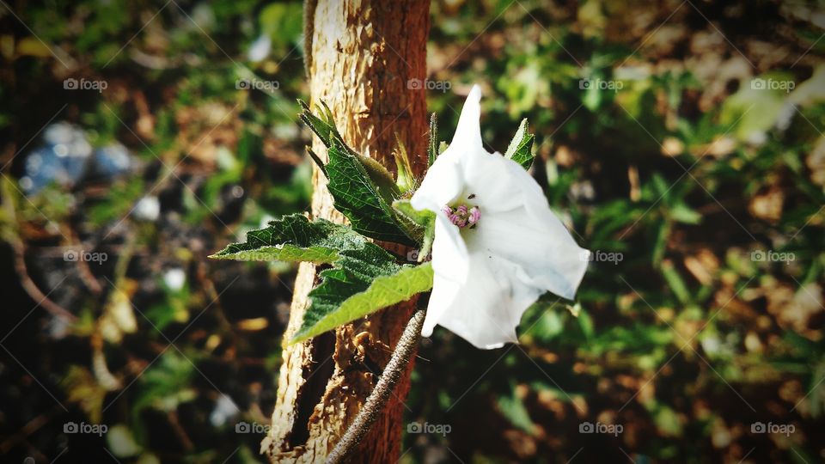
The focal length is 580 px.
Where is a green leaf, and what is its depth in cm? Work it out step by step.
Location: (294, 241)
Opposite edges: (210, 257), (361, 236)
Size in pixels = sqrt((361 - 210)^2 + (257 - 236)^2) = 152 px
Physical size ≈ 3.2 cm
Distance from the camera = focal length * physical size / size in pixels = 580 * 3.2 / 152 = 12.2 cm
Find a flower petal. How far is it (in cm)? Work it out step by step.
Location: (527, 231)
Opposite edges: (484, 173), (575, 293)
Size in pixels = sqrt((575 - 484)^2 + (293 - 173)^2) = 151 px
Physical size ≈ 2.9 cm
Distance from the camera = focal length * physical size / size in pixels = 580 * 2.9 / 151 = 11.1 cm
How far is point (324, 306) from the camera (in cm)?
10.6
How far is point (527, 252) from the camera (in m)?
0.113
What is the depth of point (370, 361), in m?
0.139
